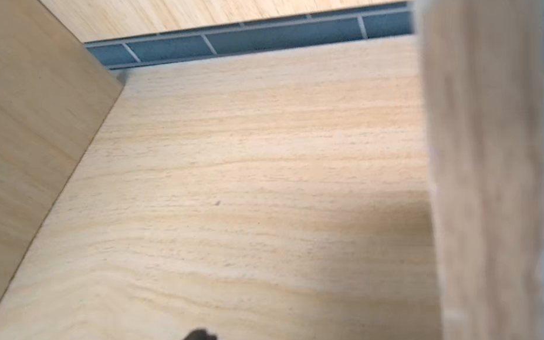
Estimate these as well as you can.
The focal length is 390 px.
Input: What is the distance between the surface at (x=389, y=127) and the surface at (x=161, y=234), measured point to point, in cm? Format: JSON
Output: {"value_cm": 10.5}
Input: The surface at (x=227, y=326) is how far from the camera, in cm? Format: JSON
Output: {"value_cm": 15.6}
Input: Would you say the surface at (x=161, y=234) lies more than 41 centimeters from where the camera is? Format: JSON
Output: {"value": false}
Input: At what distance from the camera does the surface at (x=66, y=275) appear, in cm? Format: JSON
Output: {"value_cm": 19.6}
